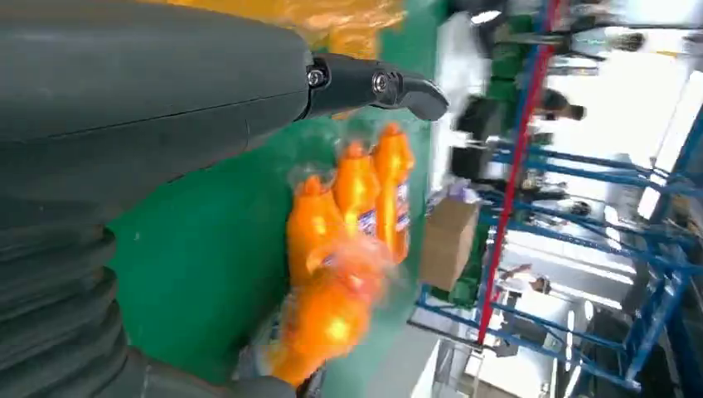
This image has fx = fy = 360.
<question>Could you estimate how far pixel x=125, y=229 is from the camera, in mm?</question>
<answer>270 millimeters</answer>
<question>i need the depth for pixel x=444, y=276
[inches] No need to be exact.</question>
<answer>40 inches</answer>
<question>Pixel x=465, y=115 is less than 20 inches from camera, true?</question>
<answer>no</answer>
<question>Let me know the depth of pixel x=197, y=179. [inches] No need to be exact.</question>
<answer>13 inches</answer>
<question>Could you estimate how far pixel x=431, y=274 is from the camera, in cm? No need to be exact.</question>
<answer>103 centimeters</answer>
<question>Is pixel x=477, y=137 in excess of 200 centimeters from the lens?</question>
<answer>no</answer>
